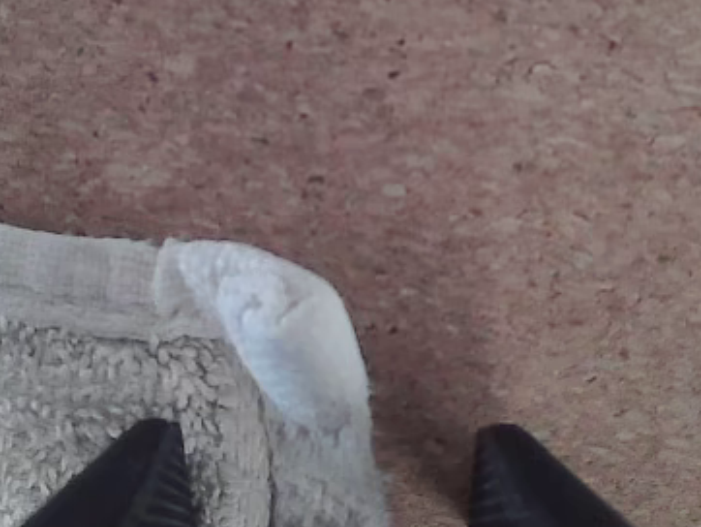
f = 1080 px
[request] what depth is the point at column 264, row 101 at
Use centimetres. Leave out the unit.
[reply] 9.8
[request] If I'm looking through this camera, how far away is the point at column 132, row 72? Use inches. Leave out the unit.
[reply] 3.9
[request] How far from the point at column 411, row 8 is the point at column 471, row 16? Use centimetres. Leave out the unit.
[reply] 0.5
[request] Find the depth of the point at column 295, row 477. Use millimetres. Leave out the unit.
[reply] 104
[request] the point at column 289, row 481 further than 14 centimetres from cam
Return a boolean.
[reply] false
